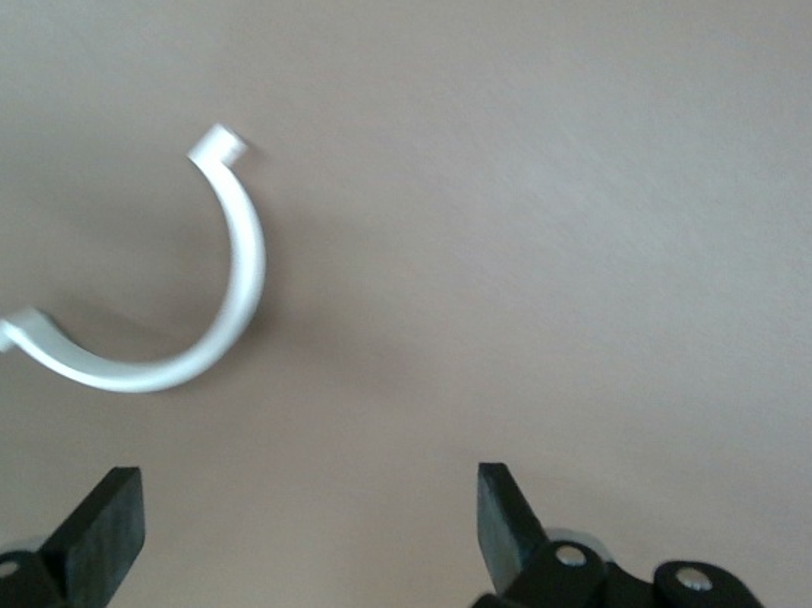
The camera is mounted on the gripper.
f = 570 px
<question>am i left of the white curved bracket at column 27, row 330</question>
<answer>No</answer>
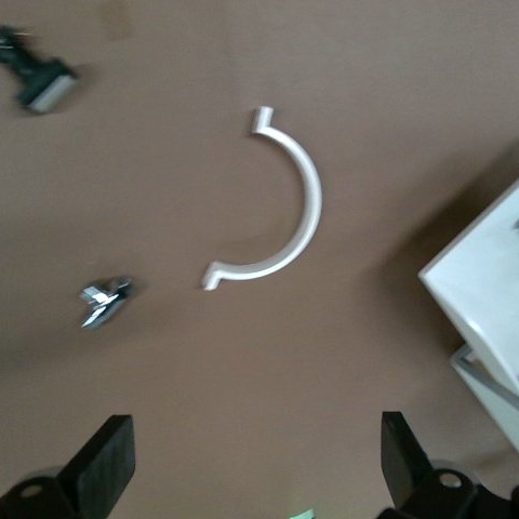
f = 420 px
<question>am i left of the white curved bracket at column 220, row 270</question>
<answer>No</answer>
